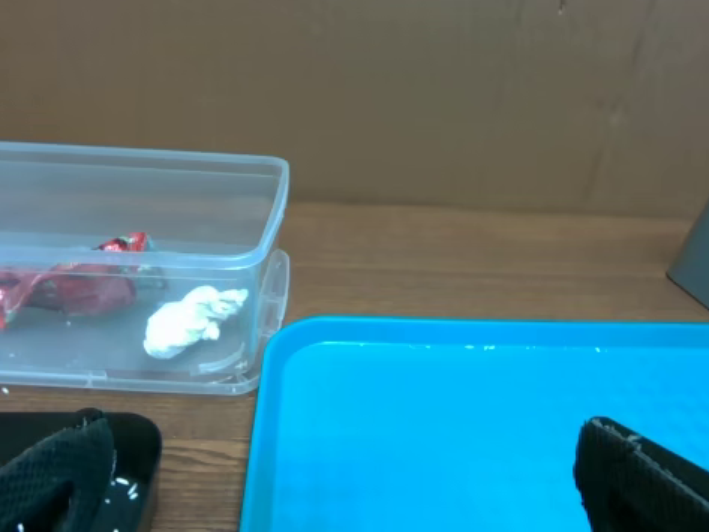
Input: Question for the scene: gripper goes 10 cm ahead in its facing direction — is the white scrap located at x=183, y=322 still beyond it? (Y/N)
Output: Y.
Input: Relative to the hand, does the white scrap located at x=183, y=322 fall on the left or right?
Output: Left.
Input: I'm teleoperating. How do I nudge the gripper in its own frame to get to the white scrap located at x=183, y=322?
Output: 10.2 cm left, 9.6 cm down and 18.8 cm forward.
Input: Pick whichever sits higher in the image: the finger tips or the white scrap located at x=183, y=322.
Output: The white scrap located at x=183, y=322.
